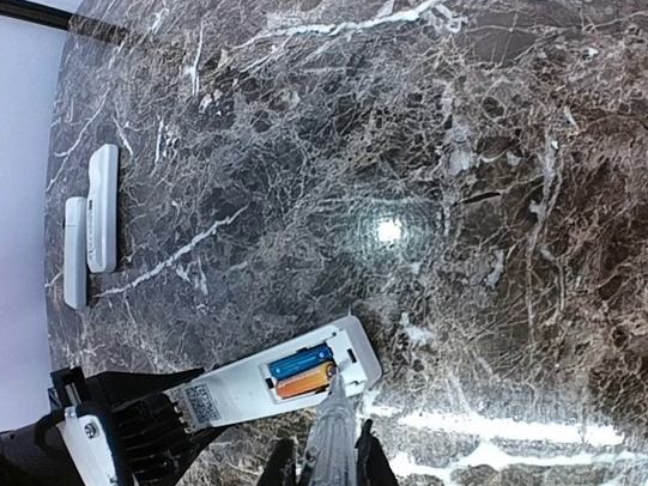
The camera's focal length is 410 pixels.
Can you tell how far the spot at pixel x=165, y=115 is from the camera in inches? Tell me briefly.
Somewhere near 12.8 in.
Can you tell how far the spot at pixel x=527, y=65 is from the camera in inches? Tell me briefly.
Somewhere near 5.9 in.
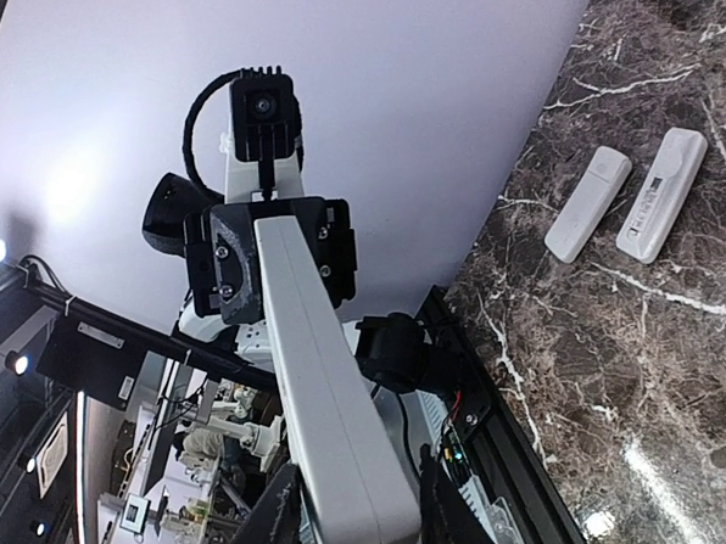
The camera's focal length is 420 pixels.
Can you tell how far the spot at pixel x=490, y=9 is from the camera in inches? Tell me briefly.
Somewhere near 21.7 in.
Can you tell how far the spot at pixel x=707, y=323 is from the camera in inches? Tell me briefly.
Somewhere near 9.4 in.
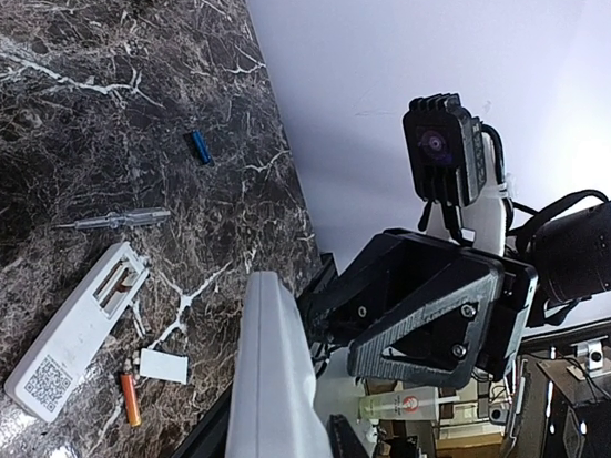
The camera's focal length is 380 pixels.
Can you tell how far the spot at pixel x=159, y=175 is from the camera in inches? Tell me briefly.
Somewhere near 14.0 in.
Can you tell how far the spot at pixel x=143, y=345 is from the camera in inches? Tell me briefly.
Somewhere near 11.5 in.
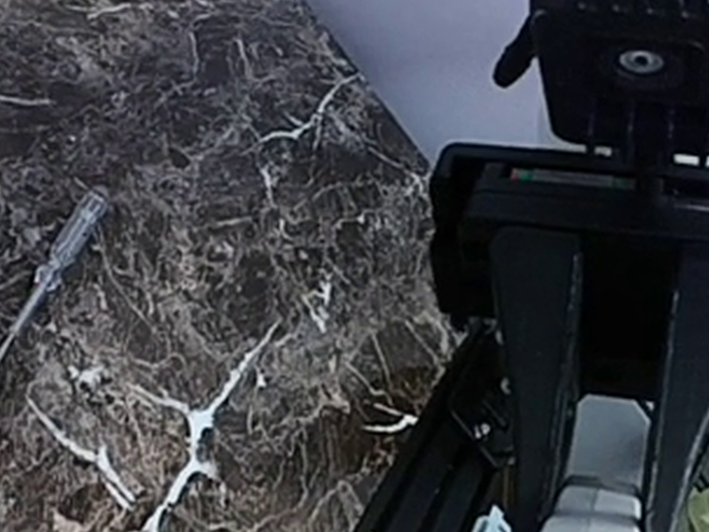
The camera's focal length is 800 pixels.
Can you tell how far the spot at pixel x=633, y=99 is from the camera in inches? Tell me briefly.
Somewhere near 5.2 in.
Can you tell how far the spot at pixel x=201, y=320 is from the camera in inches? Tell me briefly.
Somewhere near 18.0 in.
